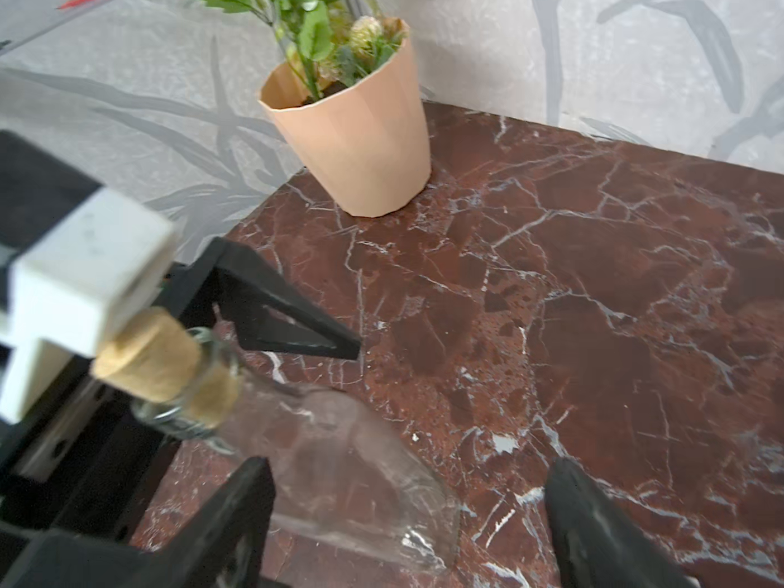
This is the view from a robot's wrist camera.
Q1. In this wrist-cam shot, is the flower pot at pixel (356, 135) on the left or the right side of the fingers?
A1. Left.

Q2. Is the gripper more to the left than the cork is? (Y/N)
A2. N.

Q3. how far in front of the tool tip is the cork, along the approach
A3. 20 mm.

